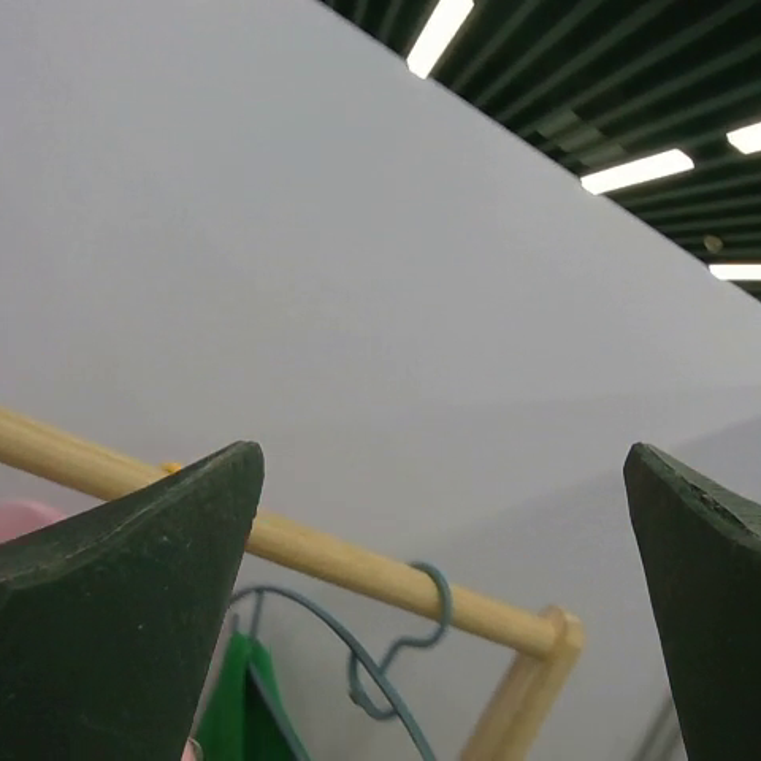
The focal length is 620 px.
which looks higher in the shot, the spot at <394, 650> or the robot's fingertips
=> The robot's fingertips
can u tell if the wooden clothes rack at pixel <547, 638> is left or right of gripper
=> right
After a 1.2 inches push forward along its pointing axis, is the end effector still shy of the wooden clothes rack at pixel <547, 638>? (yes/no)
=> Yes
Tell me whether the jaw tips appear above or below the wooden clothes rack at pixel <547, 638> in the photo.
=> Above
